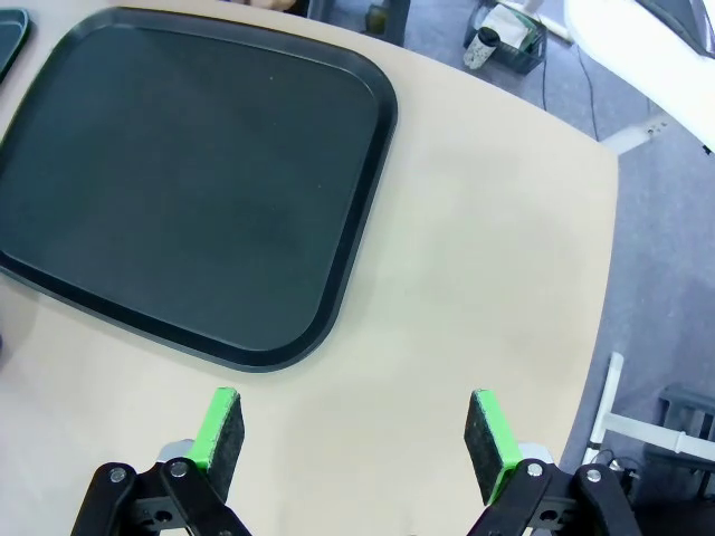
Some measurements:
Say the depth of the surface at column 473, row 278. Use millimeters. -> 316
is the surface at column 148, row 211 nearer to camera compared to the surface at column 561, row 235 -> yes
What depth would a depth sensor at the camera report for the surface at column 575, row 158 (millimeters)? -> 343
